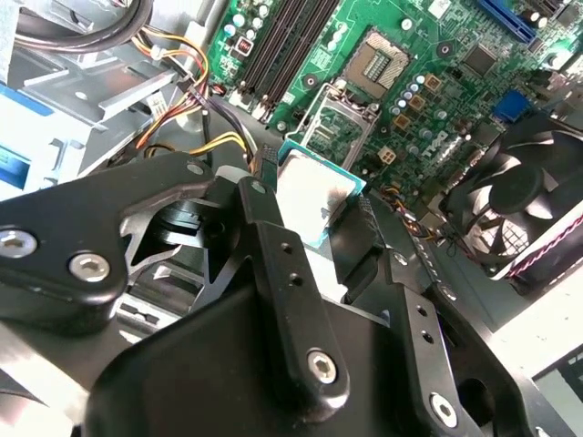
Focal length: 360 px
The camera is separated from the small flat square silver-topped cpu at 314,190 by one hundred forty-six millimetres.
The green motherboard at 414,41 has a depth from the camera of two hundred seventy-two millimetres.
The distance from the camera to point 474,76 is two hundred eighty-four millimetres.
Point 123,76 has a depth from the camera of two hundred twenty-one millimetres.
